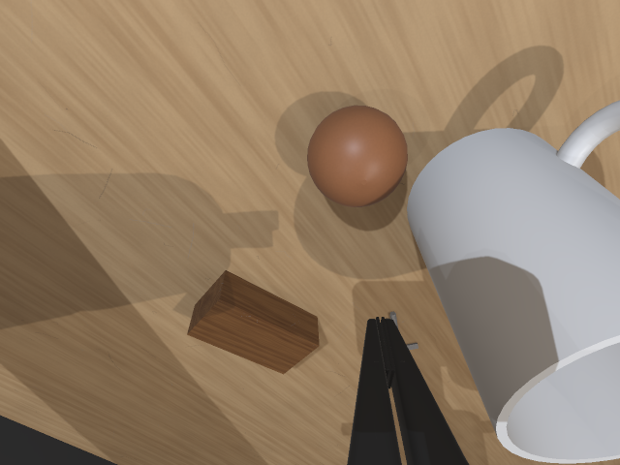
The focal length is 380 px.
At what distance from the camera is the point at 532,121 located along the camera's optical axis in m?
0.169

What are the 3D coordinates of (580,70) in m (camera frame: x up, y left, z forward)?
(0.066, -0.110, 0.157)

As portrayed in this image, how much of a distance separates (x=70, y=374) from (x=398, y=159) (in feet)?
0.879

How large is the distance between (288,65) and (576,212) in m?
0.113

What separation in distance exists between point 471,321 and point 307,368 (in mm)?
173

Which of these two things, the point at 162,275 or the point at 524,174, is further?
the point at 162,275

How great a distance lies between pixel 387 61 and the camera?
5.98 inches

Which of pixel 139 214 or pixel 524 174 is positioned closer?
pixel 524 174

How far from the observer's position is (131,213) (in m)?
0.190

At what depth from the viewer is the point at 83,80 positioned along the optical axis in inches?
5.98

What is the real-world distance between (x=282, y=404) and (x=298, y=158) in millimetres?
212

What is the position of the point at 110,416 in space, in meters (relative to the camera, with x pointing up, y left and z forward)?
(-0.145, 0.157, 0.303)

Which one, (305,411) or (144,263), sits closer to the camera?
(144,263)

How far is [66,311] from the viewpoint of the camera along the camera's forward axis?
23.0cm

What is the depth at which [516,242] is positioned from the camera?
0.394ft

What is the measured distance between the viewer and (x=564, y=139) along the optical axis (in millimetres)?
175

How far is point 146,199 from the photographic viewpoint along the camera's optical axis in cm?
18.5
